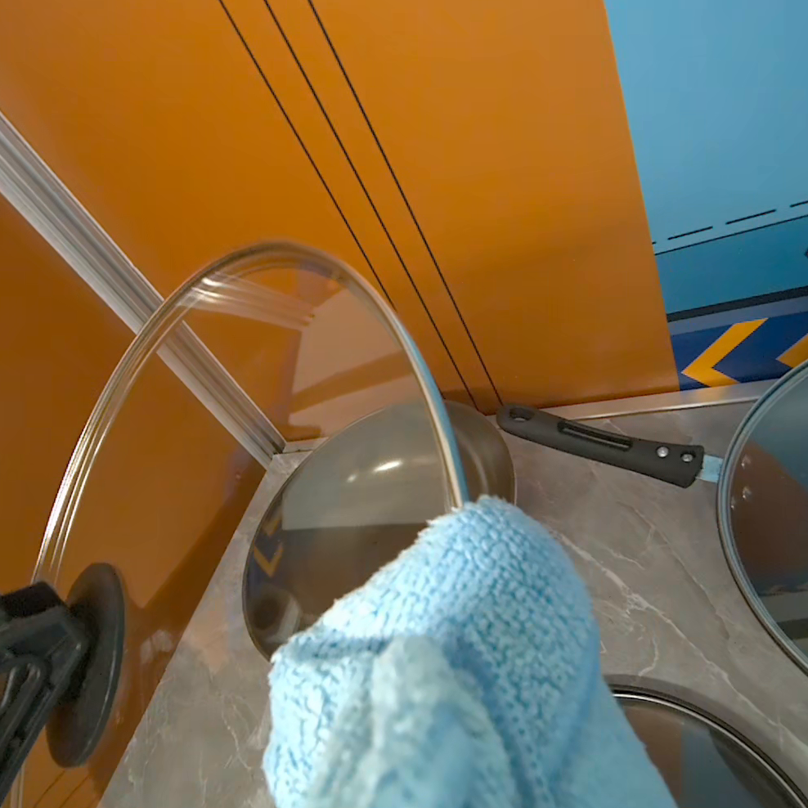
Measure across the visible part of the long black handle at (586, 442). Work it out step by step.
Physical size ≈ 16.5 cm
Opposite edges: (497, 422), (701, 469)
Size in the image = √((701 - 497)² + (469 - 422)²) = 209 px
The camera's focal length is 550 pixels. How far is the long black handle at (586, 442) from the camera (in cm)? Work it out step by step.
Distance from the camera = focal length · physical size / size in the image = 550 · 16.5 / 209 = 43.4 cm
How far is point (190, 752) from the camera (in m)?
0.605
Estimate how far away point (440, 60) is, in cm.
43.6
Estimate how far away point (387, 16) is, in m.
0.425
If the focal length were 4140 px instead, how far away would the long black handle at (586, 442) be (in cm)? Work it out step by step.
Distance from the camera = focal length · physical size / size in the image = 4140 · 16.5 / 209 = 326.8 cm
